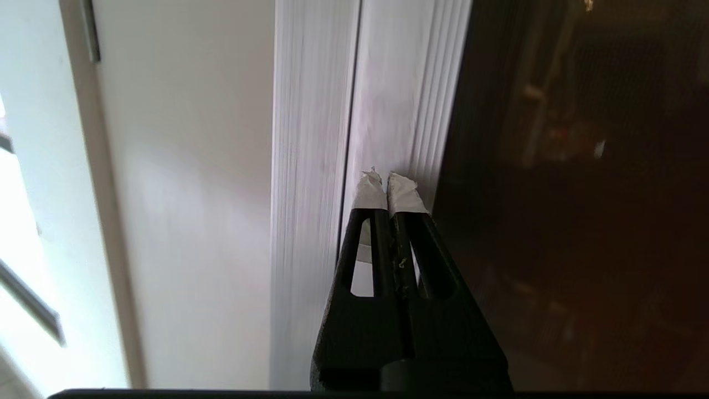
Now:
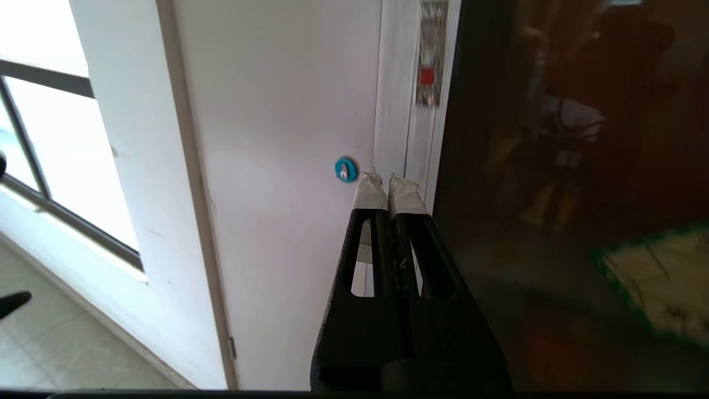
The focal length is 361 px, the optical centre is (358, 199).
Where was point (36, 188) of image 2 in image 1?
out of view
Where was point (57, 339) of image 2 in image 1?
out of view
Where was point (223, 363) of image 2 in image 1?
out of view
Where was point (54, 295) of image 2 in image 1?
out of view
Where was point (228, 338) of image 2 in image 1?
out of view
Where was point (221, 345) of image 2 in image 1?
out of view
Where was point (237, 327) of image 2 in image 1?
out of view
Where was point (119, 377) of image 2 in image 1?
out of view
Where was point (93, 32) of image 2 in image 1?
out of view
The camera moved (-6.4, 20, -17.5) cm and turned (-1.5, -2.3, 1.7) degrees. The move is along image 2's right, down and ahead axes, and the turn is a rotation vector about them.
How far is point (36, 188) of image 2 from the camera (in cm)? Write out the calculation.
In image 1: out of view, so can't triangulate
Estimated depth ≈ 193.2 cm
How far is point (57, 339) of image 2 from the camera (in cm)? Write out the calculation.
In image 1: out of view, so can't triangulate
Estimated depth ≈ 179.7 cm
